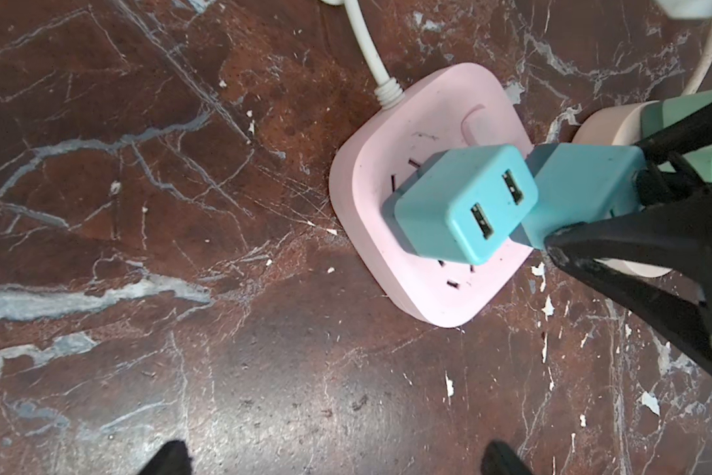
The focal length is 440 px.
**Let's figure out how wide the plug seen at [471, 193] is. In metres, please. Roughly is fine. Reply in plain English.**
The true width of the plug seen at [471, 193] is 0.05 metres.

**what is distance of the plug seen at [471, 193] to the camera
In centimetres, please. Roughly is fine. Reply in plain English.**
In this image, the depth of the plug seen at [471, 193] is roughly 16 centimetres.

